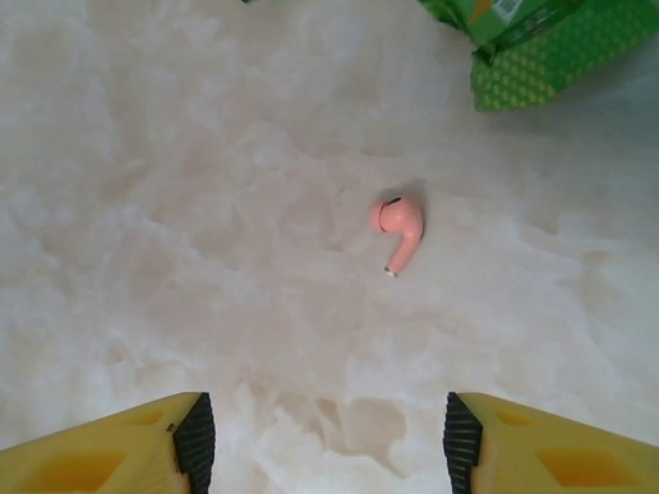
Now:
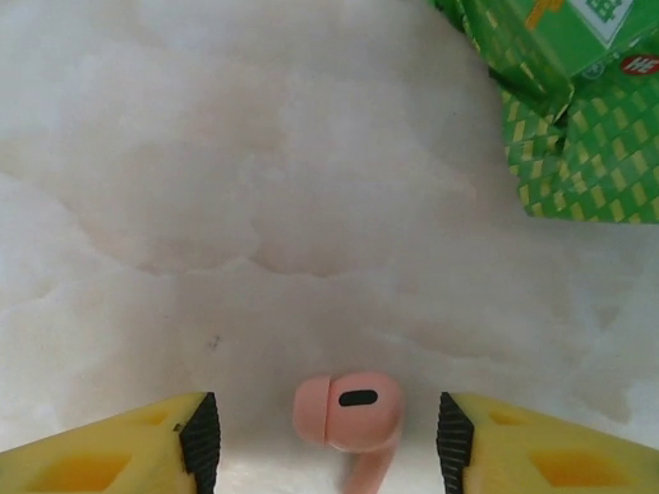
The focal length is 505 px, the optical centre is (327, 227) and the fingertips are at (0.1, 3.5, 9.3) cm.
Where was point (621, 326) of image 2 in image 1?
[554, 178]
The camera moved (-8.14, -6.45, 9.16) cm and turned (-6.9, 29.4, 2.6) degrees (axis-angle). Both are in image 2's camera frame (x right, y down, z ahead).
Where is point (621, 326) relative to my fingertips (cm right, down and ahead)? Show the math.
Same point in image 1: (554, 178)
Lens distortion: small
With the camera's turn undone = (554, 178) rotated by (6.9, -29.4, -2.6) degrees = (279, 117)
Disparity in x = 279 - 621 = -342 px
Pixels from centre = 279 - 327 = -48 px
Depth = (focal length × move right - pixels from centre × move ahead) / disparity = (505 × (-8.14) - (-48) × 9.16) / (-342) = (-4110.7 - (-439.68)) / (-342) = -3671.02 / (-342) = 10.7 cm
Right of the camera = (x - centre x) × depth / focal length = (621 - 327) × 10.7 / 505 = 6.2 cm
Down from the camera = (y - centre y) × depth / focal length = (326 - 227) × 10.7 / 505 = 2.1 cm
From the fingertips = (right, down, depth) - fingertips = (6.2, 2.1, 10.7) - (0.1, 3.5, 9.3) = (6.1, -1.4, 1.4) cm
Would the fingertips close on that exact spot? no
